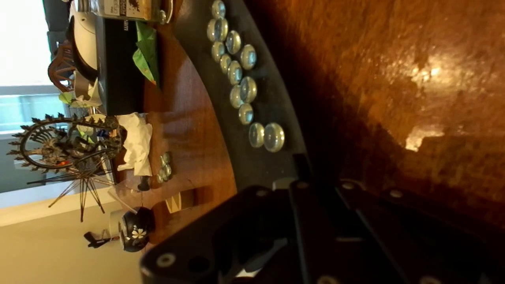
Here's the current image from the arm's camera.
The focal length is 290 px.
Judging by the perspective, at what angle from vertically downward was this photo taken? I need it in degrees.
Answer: 56
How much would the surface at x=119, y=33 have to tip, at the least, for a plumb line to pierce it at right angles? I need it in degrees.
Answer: 86
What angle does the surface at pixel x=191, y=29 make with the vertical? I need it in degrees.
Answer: 74
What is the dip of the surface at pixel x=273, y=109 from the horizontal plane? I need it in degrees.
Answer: 5
